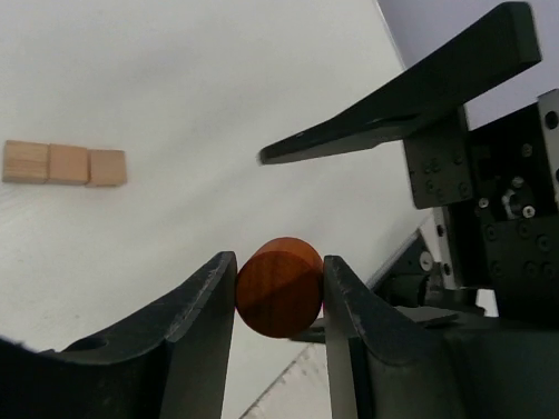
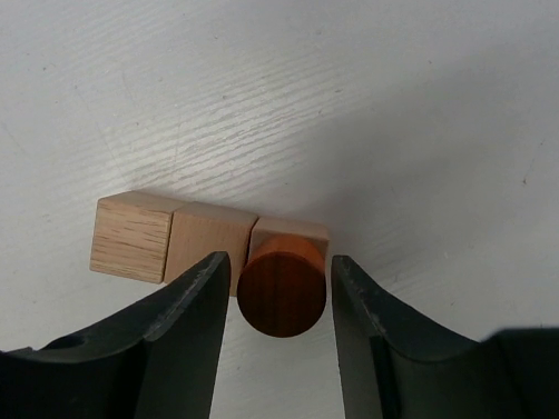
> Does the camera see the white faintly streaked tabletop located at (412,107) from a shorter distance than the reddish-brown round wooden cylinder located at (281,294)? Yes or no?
no
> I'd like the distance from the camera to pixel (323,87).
185mm
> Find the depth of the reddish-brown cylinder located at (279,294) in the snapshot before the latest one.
141mm
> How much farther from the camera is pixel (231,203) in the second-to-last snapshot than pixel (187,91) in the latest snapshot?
300mm
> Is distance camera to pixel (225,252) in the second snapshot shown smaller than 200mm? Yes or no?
yes
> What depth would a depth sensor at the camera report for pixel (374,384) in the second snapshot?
72mm
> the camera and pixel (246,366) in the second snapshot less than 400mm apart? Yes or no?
yes
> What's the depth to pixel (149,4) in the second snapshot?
185mm
